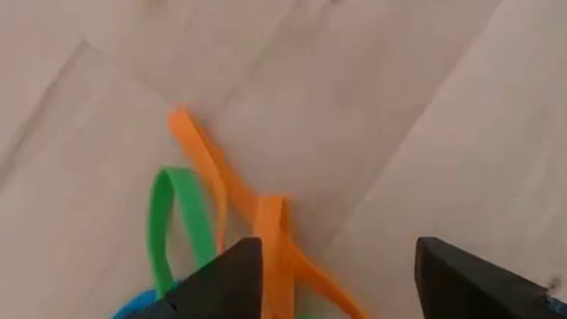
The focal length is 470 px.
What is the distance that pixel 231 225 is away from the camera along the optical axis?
130 mm

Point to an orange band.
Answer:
(271,289)

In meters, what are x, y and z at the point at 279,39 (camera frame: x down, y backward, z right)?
(-0.034, -0.136, -0.001)

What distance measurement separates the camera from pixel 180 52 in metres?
0.138

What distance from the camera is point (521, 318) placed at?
0.066 metres

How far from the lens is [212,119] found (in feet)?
0.445

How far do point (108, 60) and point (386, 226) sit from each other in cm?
9.3

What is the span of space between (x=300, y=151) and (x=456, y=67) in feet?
0.161

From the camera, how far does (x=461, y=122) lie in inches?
5.09

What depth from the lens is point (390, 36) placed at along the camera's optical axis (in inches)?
5.25

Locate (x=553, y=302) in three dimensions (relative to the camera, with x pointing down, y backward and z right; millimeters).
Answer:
(23, -72, 43)

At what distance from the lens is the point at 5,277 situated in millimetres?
137

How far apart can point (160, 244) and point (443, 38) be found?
0.321ft

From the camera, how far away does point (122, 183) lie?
136 mm

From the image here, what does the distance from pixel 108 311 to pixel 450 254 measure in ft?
0.314

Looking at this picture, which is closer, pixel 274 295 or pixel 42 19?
pixel 274 295
